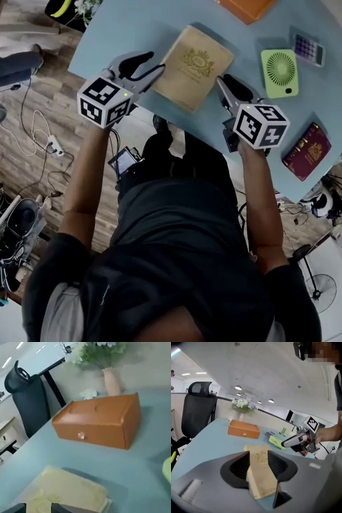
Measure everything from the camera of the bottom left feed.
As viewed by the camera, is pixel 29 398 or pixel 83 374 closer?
pixel 83 374

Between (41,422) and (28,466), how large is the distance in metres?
0.45

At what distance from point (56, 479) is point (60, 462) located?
106 mm

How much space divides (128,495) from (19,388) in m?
0.87

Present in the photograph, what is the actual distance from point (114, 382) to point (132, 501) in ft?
1.59

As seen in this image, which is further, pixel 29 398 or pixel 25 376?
pixel 29 398

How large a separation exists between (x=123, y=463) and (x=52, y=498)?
0.540ft

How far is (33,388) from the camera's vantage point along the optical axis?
2.164 ft

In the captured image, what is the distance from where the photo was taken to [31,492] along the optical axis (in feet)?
0.63

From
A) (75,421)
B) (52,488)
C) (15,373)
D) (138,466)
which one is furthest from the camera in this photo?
(15,373)

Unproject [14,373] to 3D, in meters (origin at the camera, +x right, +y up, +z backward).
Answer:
(-0.410, 0.362, -0.618)

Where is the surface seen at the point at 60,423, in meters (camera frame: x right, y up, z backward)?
(-0.080, 0.014, -0.377)

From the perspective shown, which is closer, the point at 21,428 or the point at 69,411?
the point at 69,411

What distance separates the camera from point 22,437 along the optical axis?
1328mm

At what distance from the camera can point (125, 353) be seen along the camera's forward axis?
499 mm

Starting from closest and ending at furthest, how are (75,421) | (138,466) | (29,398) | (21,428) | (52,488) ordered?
1. (52,488)
2. (138,466)
3. (75,421)
4. (29,398)
5. (21,428)

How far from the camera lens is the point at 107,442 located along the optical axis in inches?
12.20

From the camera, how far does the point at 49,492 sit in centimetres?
18.8

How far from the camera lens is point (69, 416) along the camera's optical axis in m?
0.38

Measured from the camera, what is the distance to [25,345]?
437.2 cm

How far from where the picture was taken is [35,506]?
16.6cm

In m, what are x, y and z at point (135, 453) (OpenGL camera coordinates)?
(0.114, -0.055, -0.272)

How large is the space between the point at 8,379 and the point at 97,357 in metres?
0.66
